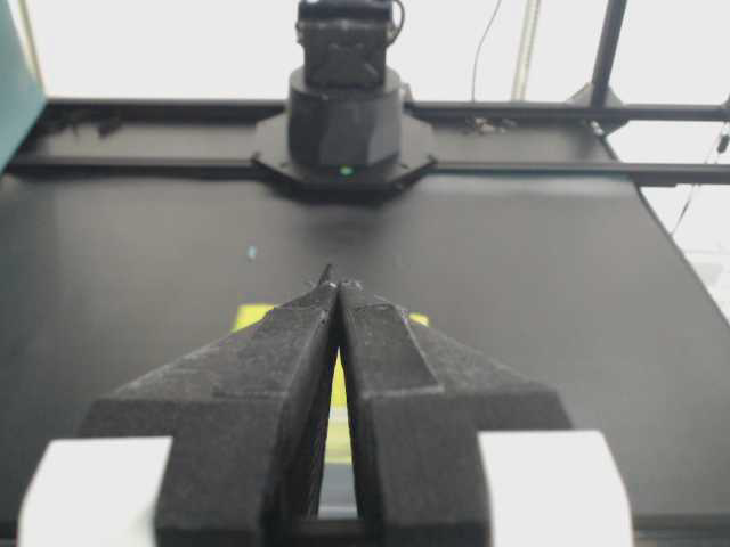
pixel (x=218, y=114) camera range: 0.93 m
